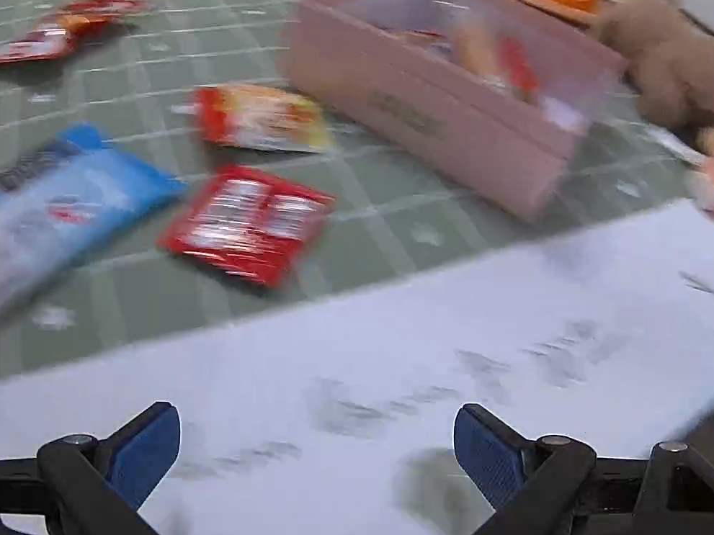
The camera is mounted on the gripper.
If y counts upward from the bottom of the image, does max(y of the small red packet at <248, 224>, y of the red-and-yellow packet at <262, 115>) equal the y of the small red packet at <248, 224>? no
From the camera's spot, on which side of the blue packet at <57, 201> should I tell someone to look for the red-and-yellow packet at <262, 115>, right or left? right
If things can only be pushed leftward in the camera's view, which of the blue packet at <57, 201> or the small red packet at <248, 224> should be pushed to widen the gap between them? the blue packet
